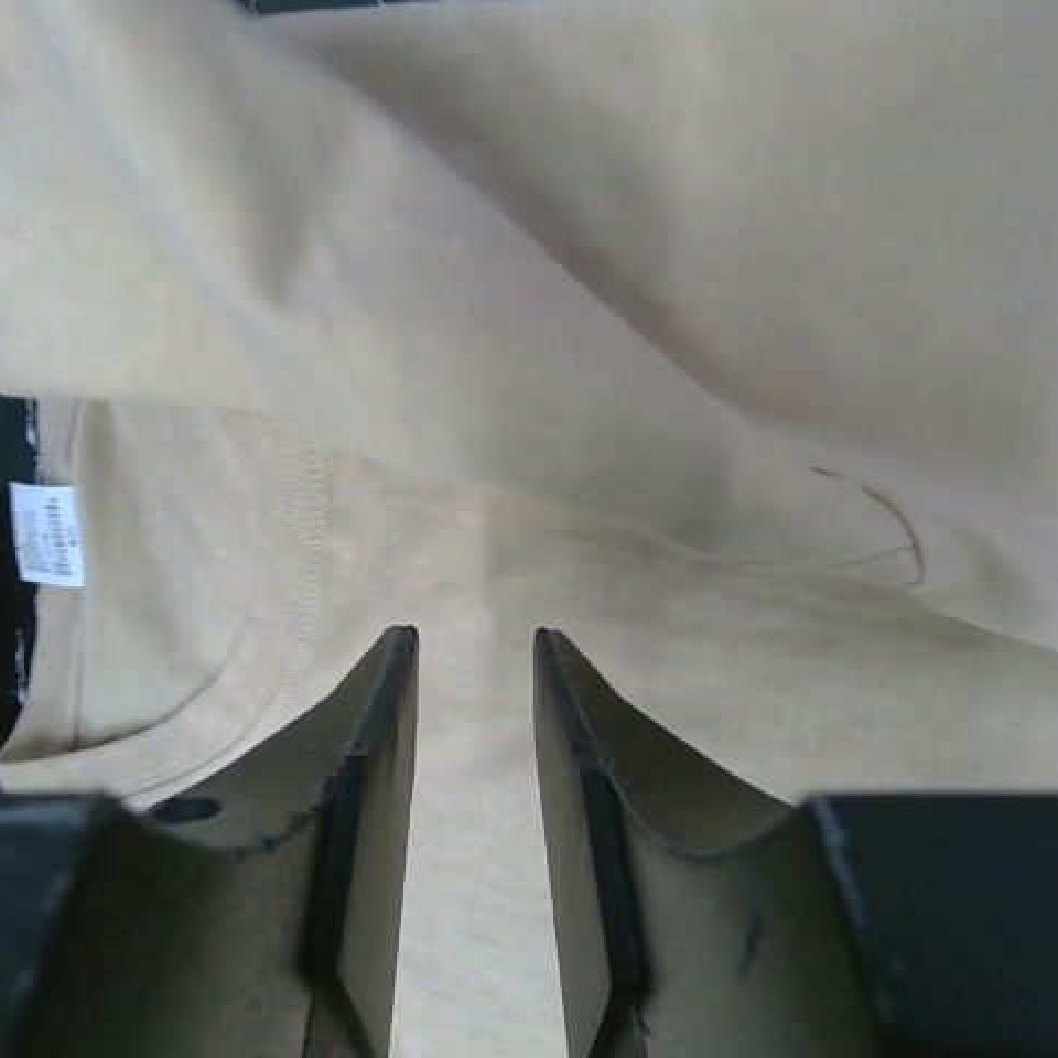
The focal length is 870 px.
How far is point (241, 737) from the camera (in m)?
0.234
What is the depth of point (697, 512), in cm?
15.2
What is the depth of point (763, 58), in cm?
15.2
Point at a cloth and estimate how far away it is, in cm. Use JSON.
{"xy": [721, 340], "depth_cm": 16.2}
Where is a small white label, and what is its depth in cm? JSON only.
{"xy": [45, 512], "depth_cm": 25.0}
